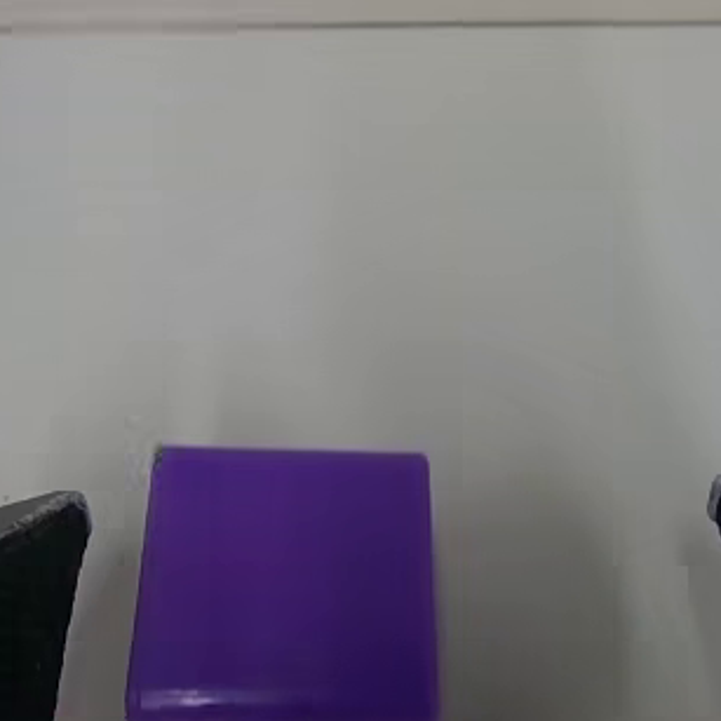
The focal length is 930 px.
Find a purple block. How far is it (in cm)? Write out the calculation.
Position in the image: (282, 658)
Edges: (136, 608), (434, 613)
Size in pixels = √((434 − 136)² + (613 − 608)²) = 298 px
Actual size ≈ 2.8 cm
Depth = focal length × actual size ÷ size in pixels = 930 × 2.8 ÷ 298 = 8.7 cm
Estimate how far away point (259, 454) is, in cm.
9.6
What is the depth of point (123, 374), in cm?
13.4
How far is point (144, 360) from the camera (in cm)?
13.6
